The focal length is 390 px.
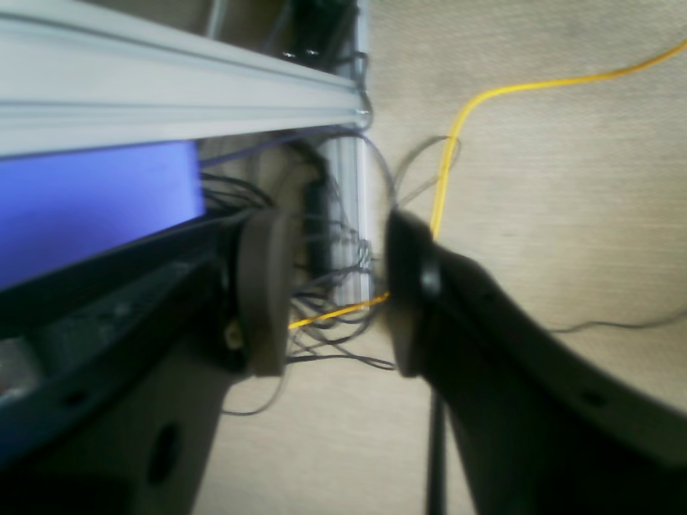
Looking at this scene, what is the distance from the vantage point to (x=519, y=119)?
0.534 metres

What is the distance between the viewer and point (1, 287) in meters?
0.138

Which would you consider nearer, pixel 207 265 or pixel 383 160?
pixel 207 265

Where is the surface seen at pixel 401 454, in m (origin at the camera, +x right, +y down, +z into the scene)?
(0.112, 0.384, 0.765)

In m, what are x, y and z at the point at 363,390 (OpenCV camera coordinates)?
(0.038, 0.251, 0.738)

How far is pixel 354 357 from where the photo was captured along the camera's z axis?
28.22 inches

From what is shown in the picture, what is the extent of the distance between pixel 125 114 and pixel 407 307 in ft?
0.495

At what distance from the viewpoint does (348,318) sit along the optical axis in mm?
676

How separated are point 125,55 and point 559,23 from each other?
533mm

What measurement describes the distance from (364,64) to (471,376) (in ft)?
1.799

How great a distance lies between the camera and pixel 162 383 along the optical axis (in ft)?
0.215

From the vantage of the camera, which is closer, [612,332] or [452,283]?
[452,283]

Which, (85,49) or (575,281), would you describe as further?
(575,281)

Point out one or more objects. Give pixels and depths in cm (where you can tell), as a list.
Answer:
- yellow cable [451, 144]
- grey rail [94, 64]: 15.0 cm

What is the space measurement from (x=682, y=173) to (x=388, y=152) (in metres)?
0.381

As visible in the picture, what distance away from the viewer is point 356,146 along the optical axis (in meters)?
0.582

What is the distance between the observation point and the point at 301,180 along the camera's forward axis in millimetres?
629

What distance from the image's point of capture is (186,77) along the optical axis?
19.8 centimetres
